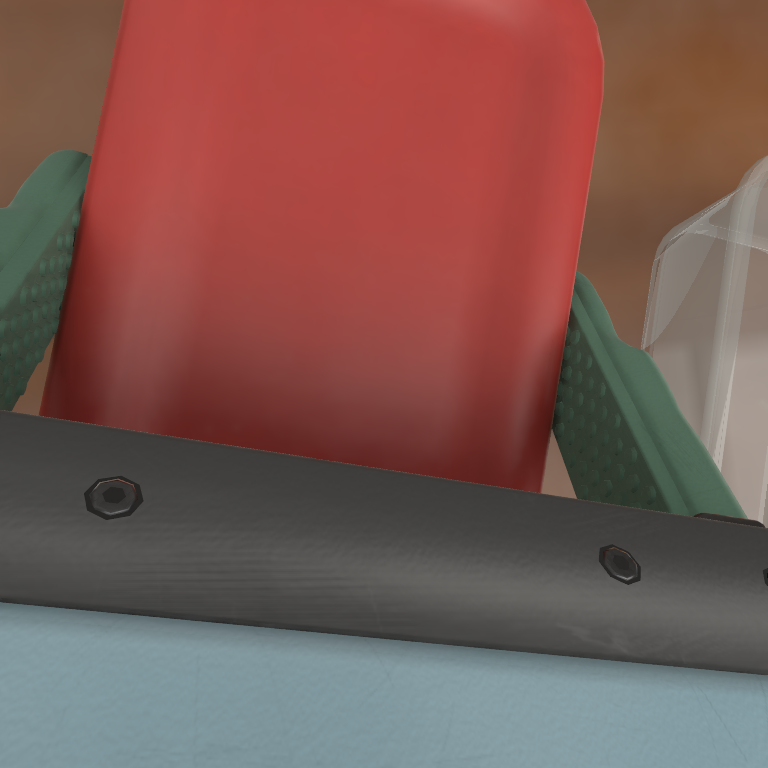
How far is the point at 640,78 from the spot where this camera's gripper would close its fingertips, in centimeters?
19.5

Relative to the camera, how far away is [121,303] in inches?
4.64

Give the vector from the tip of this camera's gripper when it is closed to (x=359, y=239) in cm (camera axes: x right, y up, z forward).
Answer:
(0.6, 0.0, -1.8)

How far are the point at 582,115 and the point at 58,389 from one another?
117 millimetres

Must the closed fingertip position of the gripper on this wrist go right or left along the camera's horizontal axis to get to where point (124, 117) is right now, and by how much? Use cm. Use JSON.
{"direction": "left", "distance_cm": 3.6}

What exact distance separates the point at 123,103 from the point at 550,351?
94mm

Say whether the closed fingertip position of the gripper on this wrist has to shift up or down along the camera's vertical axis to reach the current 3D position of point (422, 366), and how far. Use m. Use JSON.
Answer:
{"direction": "down", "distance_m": 0.026}

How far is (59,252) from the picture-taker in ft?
0.369

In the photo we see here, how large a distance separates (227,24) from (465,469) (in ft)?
0.326

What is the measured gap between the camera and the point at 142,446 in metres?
0.063

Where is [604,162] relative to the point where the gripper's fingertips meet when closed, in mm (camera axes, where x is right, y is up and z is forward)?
(101, 61, 118)

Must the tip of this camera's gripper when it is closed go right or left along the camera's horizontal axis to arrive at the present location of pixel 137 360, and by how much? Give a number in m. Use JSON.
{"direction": "left", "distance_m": 0.034}

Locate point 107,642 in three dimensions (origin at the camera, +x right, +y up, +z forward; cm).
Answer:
(-2.0, -1.9, 4.8)

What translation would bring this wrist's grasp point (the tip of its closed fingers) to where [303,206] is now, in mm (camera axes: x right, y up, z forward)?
(-5, 6, -20)

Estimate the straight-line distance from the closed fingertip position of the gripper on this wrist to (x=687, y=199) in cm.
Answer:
19.3

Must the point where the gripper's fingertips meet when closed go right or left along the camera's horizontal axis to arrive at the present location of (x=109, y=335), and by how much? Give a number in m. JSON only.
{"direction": "left", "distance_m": 0.038}

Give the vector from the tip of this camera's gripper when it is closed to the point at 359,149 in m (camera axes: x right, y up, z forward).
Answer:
(0.006, 0.018, -0.017)

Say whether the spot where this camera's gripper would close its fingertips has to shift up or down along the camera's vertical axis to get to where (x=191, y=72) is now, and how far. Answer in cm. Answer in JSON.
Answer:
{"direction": "up", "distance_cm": 2.9}

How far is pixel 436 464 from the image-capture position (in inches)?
5.28

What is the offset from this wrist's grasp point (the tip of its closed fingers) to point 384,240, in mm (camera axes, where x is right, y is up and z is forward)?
(11, 0, -16)
